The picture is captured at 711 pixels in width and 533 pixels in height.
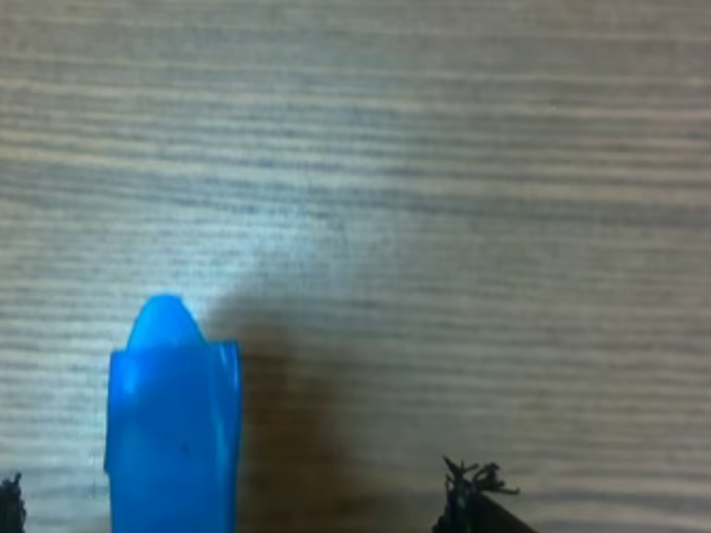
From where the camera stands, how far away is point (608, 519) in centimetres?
21.3

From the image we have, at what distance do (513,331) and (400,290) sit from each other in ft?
0.115

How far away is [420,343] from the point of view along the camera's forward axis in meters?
0.211

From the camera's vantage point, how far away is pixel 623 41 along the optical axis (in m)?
0.227

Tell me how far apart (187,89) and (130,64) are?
20 mm

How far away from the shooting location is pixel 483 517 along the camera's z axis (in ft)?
0.279

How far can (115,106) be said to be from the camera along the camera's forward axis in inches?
8.09

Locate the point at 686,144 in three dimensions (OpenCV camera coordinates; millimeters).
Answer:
(98, -37, 226)

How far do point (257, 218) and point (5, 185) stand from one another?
8.0 cm

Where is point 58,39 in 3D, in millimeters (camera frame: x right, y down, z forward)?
(-94, -73, 205)

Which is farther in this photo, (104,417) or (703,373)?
(703,373)

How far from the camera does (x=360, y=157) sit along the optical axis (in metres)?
0.214

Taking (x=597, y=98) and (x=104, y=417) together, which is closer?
(x=104, y=417)

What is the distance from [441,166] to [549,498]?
103 millimetres

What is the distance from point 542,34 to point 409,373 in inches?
4.41

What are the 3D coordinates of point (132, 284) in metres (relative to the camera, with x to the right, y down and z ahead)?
(-0.068, 0.006, 0.202)

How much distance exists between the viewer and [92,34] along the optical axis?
8.13 inches

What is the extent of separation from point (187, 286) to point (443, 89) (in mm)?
99

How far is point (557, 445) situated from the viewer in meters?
0.213

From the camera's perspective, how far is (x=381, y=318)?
0.690 feet

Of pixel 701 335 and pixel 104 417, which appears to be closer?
pixel 104 417
